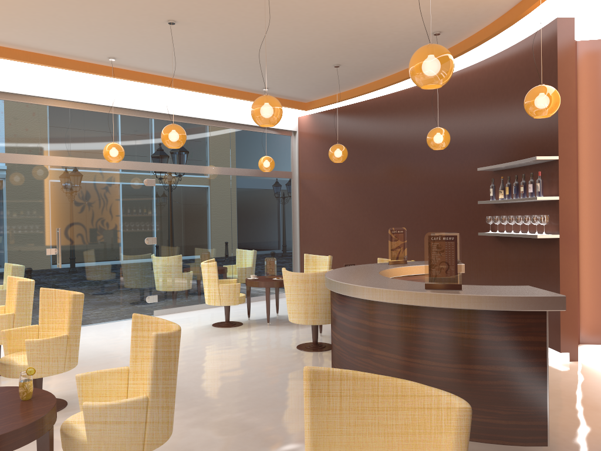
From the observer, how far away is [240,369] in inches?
223

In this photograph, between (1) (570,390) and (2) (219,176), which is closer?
(1) (570,390)

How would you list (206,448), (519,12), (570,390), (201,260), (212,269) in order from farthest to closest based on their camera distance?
(201,260)
(212,269)
(519,12)
(570,390)
(206,448)

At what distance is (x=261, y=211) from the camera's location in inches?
414

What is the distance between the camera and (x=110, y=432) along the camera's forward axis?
274 centimetres

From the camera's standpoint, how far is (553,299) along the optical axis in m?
3.39

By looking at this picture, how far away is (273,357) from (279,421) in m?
1.98

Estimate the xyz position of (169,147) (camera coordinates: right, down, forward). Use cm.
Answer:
(-155, -92, 614)

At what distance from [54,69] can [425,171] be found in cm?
585

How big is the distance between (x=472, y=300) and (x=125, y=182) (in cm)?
665

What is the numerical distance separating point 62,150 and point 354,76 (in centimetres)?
480

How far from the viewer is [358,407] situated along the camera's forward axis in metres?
2.10

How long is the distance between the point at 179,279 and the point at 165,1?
5.02 metres

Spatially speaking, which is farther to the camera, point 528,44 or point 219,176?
point 219,176

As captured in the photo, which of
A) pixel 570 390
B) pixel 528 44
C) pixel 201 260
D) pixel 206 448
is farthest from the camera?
pixel 201 260

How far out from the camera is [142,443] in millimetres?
2830

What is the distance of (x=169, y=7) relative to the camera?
5.78 m

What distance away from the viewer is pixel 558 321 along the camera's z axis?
5801mm

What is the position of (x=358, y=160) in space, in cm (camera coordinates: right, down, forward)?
(108, -123, 975)

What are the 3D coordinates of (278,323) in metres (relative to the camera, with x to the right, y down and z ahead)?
(-0.35, 1.54, 8.19)

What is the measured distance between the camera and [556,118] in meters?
5.77

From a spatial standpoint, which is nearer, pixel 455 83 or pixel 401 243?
pixel 401 243

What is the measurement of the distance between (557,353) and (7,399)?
5589 millimetres
